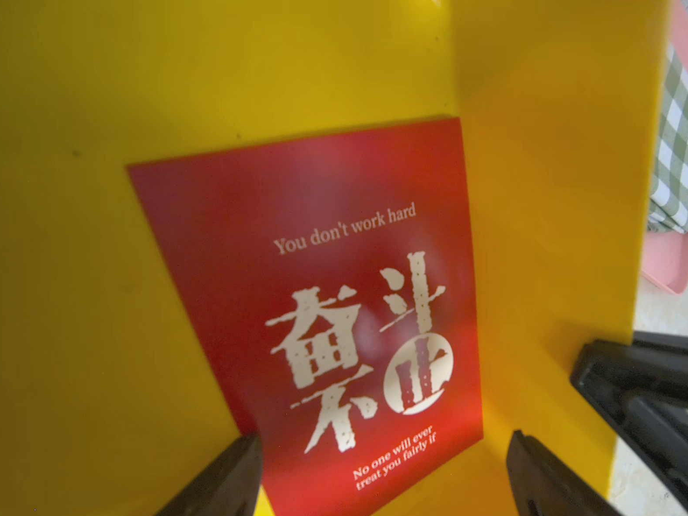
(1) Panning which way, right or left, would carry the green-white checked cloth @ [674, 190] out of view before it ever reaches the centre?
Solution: left
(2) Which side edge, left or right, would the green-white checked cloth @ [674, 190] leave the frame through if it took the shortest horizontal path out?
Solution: right
